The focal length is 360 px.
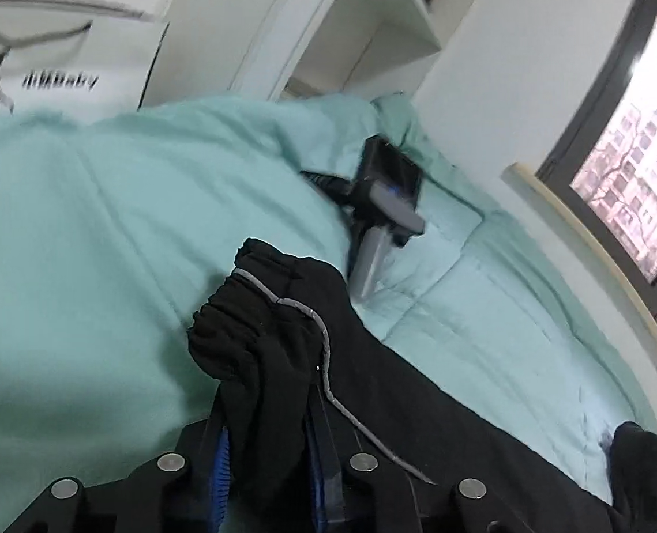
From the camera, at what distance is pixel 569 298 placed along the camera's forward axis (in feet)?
2.50

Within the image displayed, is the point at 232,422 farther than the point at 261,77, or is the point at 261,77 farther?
the point at 261,77

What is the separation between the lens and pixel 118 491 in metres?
0.06

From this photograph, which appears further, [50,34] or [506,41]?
[506,41]

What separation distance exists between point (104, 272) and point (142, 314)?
30mm

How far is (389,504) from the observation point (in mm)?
61

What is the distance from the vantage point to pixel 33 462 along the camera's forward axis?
77 mm

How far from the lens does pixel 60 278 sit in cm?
13.1

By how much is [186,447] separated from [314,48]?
88.2 centimetres

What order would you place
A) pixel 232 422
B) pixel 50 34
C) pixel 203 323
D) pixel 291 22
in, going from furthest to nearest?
pixel 291 22 → pixel 50 34 → pixel 203 323 → pixel 232 422

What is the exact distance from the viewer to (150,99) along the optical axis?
444 mm

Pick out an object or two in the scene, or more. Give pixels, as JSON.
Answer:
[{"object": "sleeve", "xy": [424, 424]}, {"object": "window", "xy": [649, 159]}]

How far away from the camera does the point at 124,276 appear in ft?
0.51

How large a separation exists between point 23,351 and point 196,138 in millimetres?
272

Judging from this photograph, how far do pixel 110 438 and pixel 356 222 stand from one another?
0.34 meters

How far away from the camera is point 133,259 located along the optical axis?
0.17 m

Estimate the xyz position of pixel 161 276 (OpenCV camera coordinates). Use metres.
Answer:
(-0.086, 0.004, 0.169)

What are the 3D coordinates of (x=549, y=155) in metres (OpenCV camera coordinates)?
(0.643, -0.326, 0.837)
